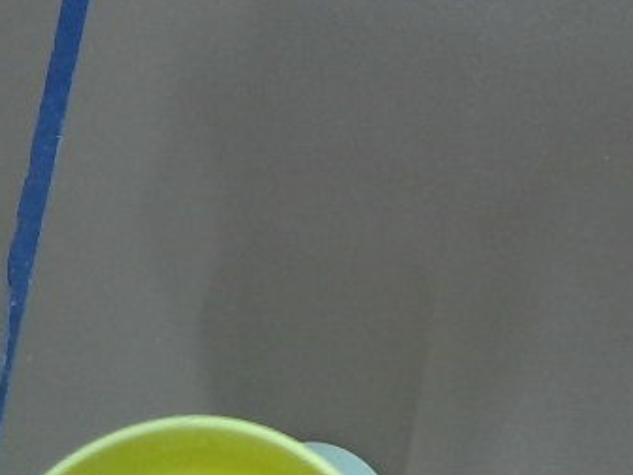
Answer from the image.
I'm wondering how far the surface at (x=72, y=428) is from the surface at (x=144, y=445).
5.6 in
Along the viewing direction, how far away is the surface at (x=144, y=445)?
7.6 in
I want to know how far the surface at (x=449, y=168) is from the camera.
11.9 in
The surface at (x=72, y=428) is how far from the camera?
12.7 in
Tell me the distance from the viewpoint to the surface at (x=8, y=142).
12.4 in
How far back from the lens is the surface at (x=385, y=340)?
12.2 in
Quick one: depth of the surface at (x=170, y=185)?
12.3 in
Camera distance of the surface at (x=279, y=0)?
11.9 in
